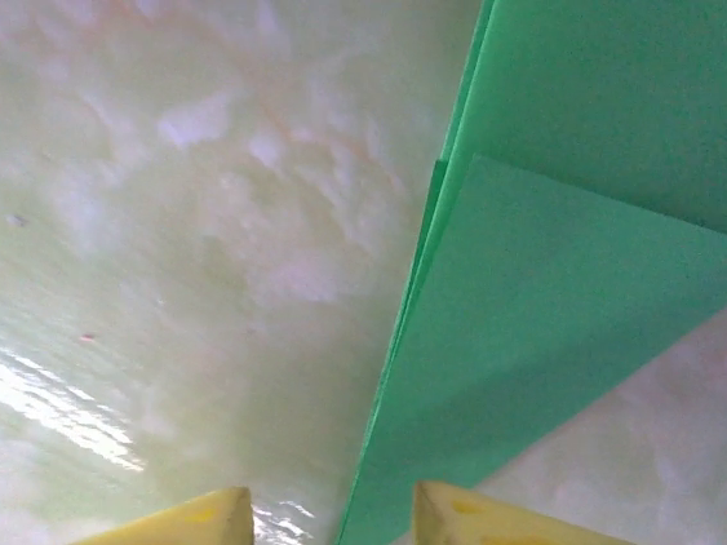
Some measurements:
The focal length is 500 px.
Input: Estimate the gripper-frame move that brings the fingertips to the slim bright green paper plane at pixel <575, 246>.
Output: right: 5.3 centimeters, then up: 4.0 centimeters, then forward: 3.5 centimeters
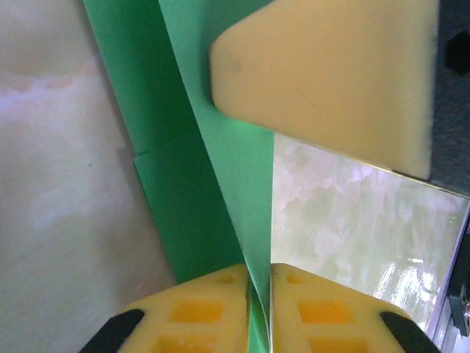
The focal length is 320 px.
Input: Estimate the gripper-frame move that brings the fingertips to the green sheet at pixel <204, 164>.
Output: left: 1.5 centimeters, then up: 3.2 centimeters, then forward: 0.2 centimeters
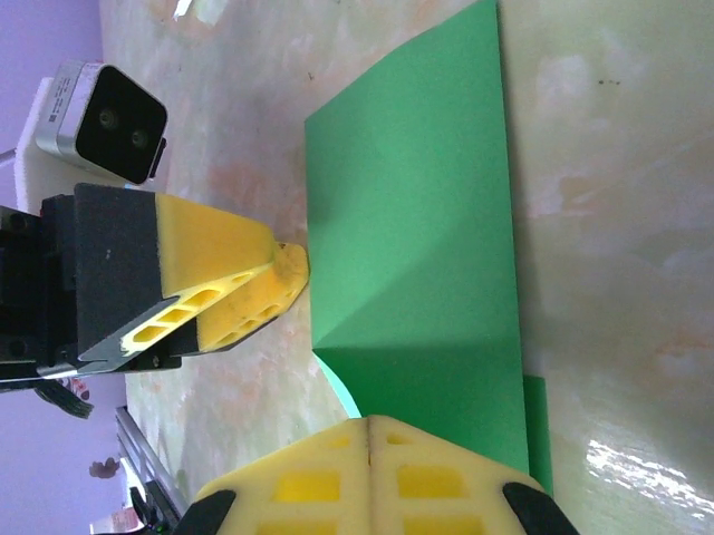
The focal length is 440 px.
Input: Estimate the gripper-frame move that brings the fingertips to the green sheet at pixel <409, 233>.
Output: right: 1.4 centimeters, then up: 2.3 centimeters, then forward: 6.3 centimeters
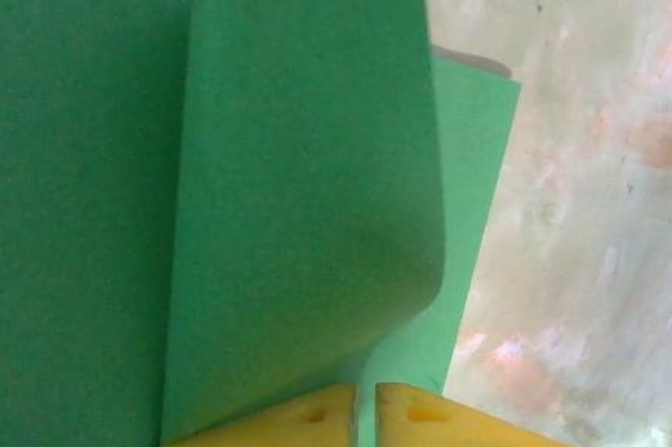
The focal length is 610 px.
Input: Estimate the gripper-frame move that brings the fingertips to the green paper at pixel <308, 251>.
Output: left: 0.7 centimeters, then up: 3.2 centimeters, then back: 1.2 centimeters
